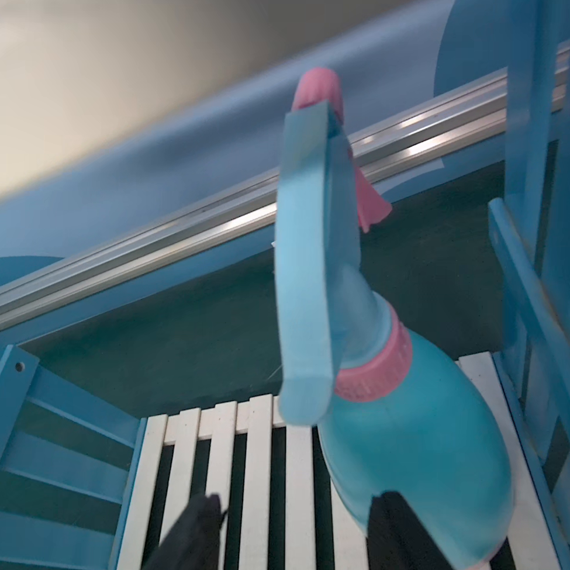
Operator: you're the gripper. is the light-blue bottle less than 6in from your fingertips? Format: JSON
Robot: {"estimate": true}
